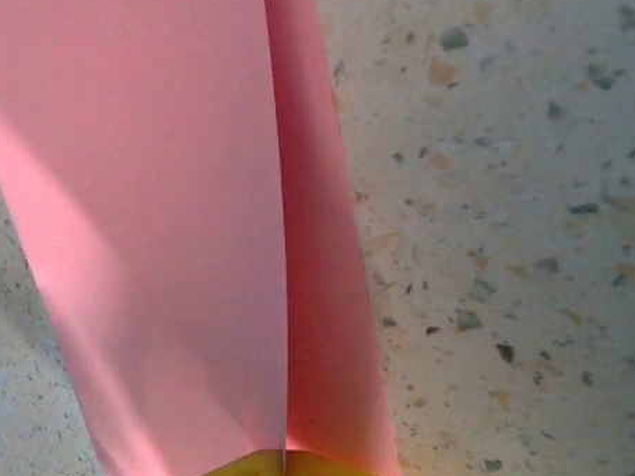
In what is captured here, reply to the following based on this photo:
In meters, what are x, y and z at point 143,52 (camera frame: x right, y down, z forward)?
(-0.032, -0.034, 0.099)

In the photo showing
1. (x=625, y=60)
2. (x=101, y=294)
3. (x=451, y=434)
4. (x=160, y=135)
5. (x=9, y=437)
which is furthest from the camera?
(x=9, y=437)

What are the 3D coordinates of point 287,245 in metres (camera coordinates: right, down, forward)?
(-0.005, 0.001, 0.088)

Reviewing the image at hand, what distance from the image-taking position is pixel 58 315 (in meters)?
0.145

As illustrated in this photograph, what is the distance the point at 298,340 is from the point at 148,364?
0.167 feet

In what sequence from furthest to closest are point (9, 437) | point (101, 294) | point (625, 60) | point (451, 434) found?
1. point (9, 437)
2. point (101, 294)
3. point (451, 434)
4. point (625, 60)

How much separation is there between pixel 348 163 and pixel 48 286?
4.25 inches

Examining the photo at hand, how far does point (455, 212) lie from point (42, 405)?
0.167m

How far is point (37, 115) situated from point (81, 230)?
1.15 inches

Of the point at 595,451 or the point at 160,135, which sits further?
the point at 160,135

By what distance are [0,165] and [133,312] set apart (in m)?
0.061

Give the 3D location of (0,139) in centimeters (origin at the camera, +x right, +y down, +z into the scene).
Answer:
(-8.4, -2.6, 14.1)

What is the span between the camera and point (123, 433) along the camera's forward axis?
14.2cm

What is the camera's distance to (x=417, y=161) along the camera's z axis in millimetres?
66

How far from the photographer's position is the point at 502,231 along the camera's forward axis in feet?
0.203

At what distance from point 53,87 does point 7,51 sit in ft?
0.068

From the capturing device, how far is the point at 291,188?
0.085 m

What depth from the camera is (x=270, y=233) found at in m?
0.093

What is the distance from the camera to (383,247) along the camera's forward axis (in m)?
0.072

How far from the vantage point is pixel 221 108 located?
9.1 centimetres

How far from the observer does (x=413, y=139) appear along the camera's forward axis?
0.216ft

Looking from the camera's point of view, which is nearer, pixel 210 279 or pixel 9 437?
pixel 210 279

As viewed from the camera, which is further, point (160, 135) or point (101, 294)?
point (101, 294)
